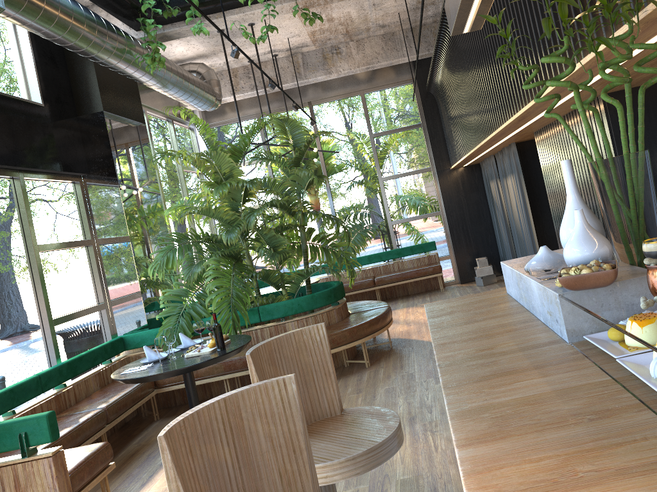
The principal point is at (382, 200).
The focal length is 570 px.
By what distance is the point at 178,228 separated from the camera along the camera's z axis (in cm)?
868

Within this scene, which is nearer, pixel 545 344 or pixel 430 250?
pixel 545 344

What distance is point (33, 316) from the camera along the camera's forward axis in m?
5.05

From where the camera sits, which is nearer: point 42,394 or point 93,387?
point 42,394

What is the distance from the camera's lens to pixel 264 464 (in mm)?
1706

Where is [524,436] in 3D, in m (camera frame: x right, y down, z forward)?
(0.29, 0.48, 1.15)

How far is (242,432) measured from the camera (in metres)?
1.69

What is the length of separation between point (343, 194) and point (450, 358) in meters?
8.63

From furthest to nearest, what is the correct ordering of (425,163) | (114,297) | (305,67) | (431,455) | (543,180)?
(425,163)
(305,67)
(543,180)
(114,297)
(431,455)

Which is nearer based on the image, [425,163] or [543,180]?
[543,180]

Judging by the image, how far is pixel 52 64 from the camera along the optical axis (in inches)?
234

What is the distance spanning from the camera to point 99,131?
6208mm

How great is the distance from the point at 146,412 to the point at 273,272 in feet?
6.24

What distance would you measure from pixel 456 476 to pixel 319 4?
5.04 metres

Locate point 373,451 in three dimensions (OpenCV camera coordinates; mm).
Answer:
(-32, 924, 2096)

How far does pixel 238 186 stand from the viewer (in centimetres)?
632

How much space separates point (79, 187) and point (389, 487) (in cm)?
474

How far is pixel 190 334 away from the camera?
5.91 m

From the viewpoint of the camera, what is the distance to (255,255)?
34.2 feet

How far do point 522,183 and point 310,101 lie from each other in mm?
4916

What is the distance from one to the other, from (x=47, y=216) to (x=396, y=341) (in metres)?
3.96

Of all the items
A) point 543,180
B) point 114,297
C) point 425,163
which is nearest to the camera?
point 114,297

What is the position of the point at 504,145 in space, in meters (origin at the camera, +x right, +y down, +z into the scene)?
(1.47, -0.67, 6.87)
